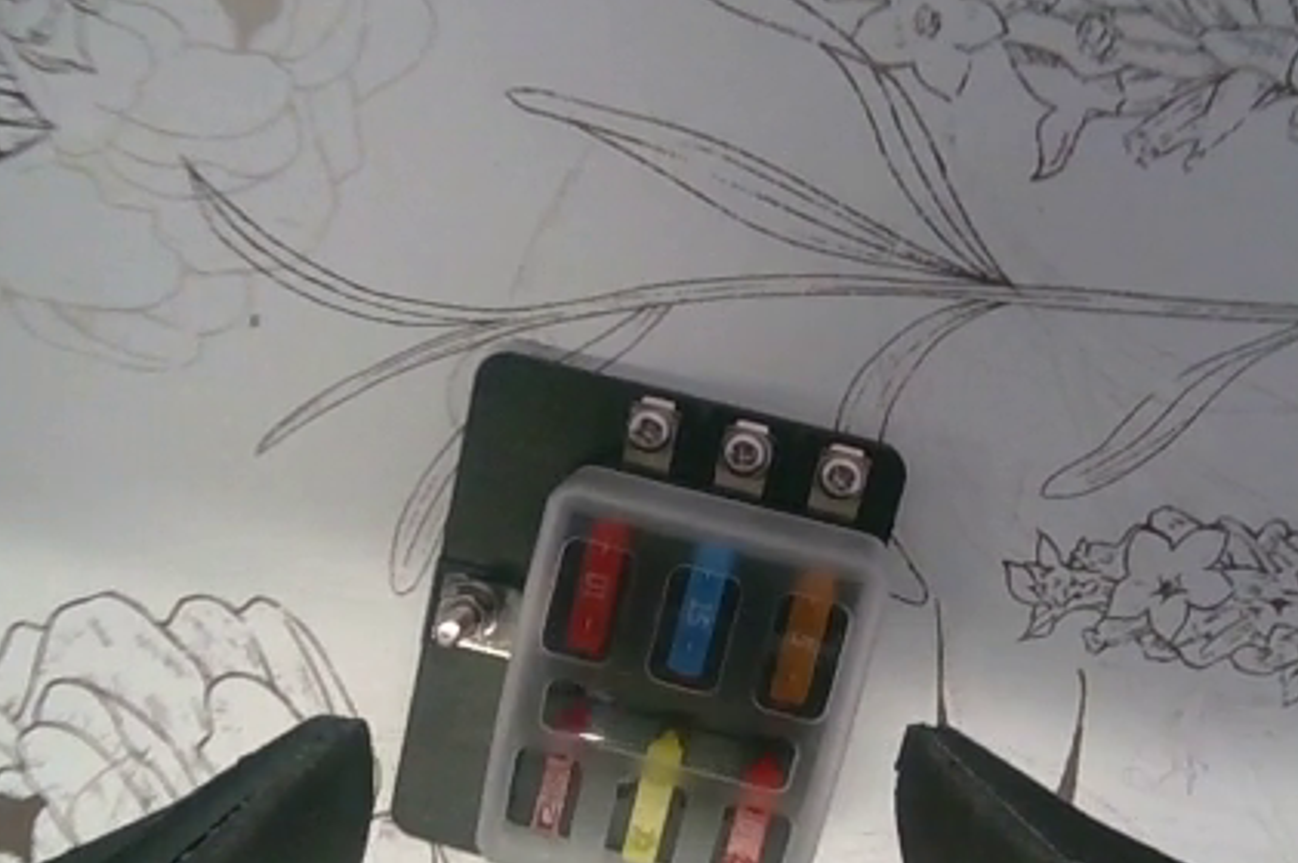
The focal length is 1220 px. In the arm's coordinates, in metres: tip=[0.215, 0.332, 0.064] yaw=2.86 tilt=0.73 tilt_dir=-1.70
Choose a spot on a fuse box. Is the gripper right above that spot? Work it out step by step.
Fuse box: pixel (661, 630)
Spot straight below the gripper: (643, 690)
Gap right in the image ≈ 0.002 m
Gap up in the image ≈ 0.010 m
Image right, in the arm's axes = (cos(yaw), sin(yaw)) = (cos(2.86), sin(2.86)) = (-0.961, 0.278)
Image up, in the arm's axes = (-sin(yaw), cos(yaw)) = (-0.278, -0.961)
Move = gap right × image right + gap up × image up = 0.002 × (-0.961, 0.278) + 0.010 × (-0.278, -0.961) = (-0.005, -0.009) m
New position = tip + move = (0.215, 0.332) + (-0.005, -0.009) = (0.210, 0.323) m
Length of the move = √((-0.005)² + (-0.009)²) = 0.010 m
Lined up (within 0.02 m)? 0.010 < 0.02, so yes
